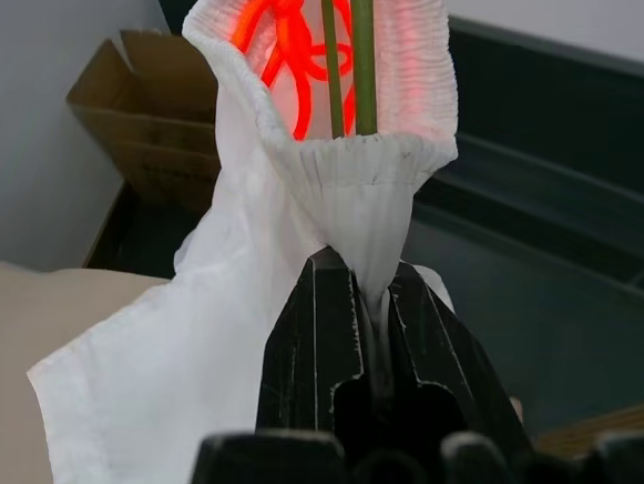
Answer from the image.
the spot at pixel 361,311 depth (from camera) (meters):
0.07
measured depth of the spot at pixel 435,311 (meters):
0.07
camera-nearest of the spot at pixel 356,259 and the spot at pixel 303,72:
spot at pixel 356,259
